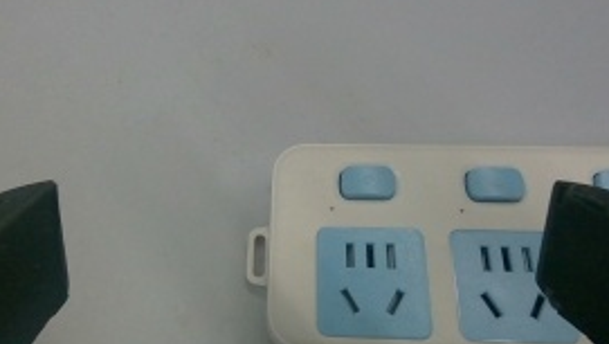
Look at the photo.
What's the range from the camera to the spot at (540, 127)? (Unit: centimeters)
21.3 cm
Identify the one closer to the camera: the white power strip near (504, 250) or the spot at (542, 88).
the white power strip near (504, 250)
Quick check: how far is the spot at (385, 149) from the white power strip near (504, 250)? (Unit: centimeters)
5.0 cm
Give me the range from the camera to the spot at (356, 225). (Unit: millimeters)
163 mm
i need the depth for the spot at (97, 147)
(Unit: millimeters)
204 mm
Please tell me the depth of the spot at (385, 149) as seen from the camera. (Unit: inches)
6.9 in
